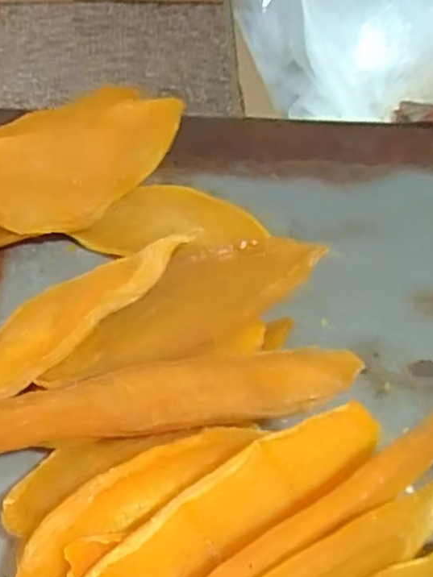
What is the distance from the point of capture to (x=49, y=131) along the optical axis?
12.94 inches

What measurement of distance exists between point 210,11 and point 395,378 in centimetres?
175.4

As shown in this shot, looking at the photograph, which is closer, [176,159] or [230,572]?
[230,572]

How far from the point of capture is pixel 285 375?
0.847 ft

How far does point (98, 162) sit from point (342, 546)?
22.2cm

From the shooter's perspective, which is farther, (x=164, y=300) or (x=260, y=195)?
(x=260, y=195)

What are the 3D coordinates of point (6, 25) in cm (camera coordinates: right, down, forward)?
(-56.8, -66.8, 179.2)

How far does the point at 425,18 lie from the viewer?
0.579 m

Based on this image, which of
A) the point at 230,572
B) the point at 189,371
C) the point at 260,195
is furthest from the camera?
the point at 260,195

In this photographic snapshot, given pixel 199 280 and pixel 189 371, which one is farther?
pixel 199 280

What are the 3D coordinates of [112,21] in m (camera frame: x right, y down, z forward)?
(-0.290, -0.672, 1.825)

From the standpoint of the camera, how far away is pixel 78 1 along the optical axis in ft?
6.009

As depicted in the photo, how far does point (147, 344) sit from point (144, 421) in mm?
44

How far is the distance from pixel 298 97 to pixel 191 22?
147.8 cm

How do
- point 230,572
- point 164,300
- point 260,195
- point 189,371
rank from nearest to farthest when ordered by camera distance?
point 230,572 < point 189,371 < point 164,300 < point 260,195

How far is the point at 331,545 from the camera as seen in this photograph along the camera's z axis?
195 millimetres

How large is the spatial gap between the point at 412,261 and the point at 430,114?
0.337 ft

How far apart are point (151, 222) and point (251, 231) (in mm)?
52

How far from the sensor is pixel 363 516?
20.1cm

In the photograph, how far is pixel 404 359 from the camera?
31.5 centimetres

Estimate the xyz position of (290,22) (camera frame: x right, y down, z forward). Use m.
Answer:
(0.052, -0.193, 0.548)

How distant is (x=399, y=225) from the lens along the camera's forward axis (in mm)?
361

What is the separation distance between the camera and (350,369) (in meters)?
0.267
